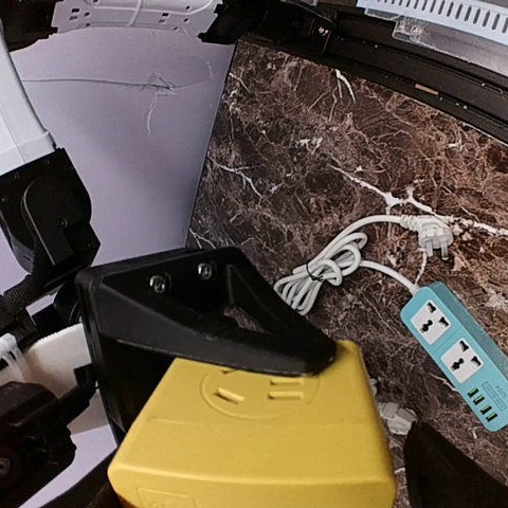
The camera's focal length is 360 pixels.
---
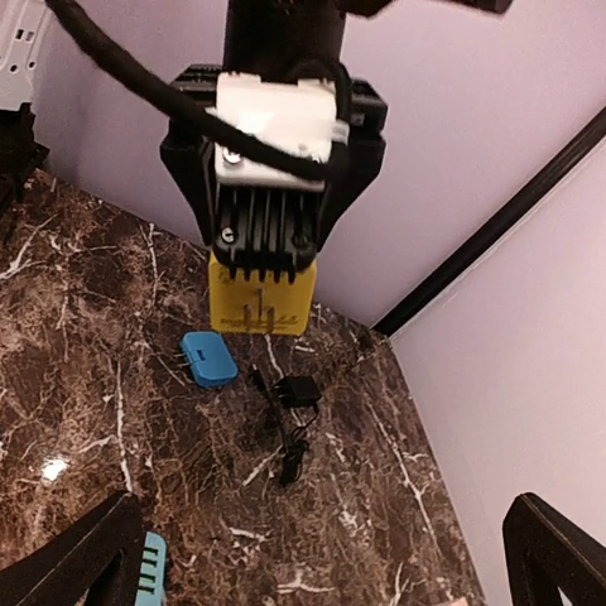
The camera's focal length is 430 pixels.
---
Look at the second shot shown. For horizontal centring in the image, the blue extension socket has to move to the right.
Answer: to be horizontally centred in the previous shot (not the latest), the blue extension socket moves left.
